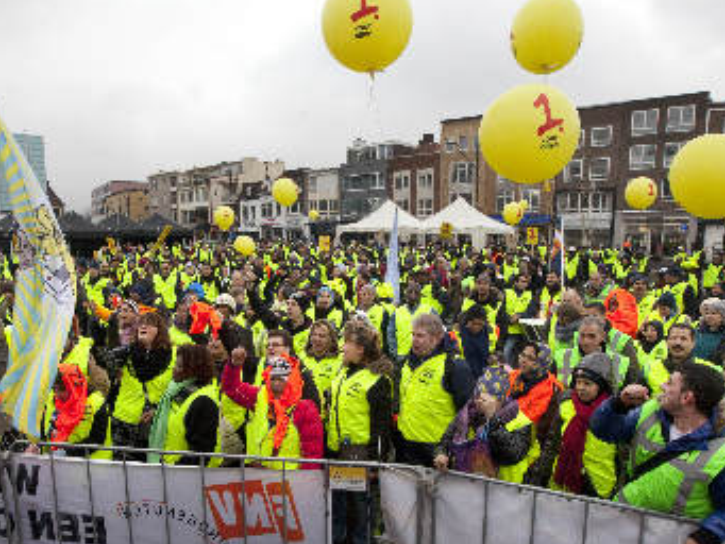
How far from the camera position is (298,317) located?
7.09 metres

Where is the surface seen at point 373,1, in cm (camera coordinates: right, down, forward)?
(10, -278, 664)

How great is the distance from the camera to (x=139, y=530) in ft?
12.2

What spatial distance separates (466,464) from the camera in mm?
3779

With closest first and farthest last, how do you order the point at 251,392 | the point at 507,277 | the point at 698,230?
the point at 251,392
the point at 507,277
the point at 698,230

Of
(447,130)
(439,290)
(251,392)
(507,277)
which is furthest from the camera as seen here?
(447,130)

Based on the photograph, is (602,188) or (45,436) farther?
(602,188)

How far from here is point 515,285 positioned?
45.3ft

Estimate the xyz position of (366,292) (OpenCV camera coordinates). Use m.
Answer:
(0.05, 0.29, 8.08)

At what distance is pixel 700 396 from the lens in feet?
8.95

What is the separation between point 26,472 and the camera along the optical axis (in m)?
3.74

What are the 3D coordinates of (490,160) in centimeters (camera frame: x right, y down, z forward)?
(156, -135, 778)

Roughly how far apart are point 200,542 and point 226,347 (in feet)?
6.44

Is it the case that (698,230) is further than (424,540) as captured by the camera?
Yes

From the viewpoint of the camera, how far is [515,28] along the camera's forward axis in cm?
796

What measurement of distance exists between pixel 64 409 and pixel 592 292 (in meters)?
8.11

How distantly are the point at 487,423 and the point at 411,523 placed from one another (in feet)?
2.53

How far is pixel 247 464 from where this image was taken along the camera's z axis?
12.2 ft

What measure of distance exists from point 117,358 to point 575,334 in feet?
12.8

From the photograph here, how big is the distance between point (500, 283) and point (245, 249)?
7.94m

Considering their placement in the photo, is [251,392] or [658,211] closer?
[251,392]

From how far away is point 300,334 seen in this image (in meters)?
6.93

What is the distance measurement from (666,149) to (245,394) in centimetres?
4812
